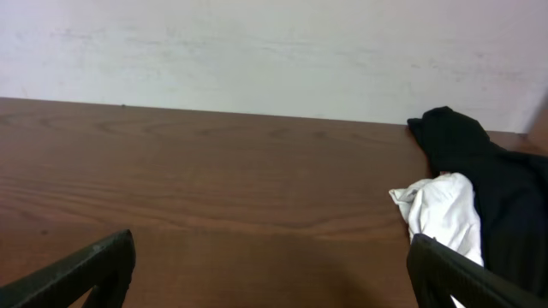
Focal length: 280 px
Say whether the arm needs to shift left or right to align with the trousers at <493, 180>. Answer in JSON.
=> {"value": "right"}
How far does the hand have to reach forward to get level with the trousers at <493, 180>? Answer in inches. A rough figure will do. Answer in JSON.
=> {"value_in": 9}
